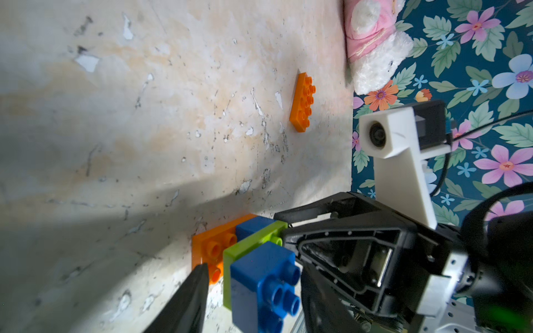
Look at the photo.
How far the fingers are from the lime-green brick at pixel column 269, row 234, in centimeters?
It's 3.0 cm.
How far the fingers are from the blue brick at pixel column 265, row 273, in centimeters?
It's 1.3 cm.
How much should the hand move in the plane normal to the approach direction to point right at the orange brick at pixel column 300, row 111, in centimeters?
Go 5.4 cm to the right and 4.2 cm up.
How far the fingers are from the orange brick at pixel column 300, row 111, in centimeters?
It's 18.5 cm.
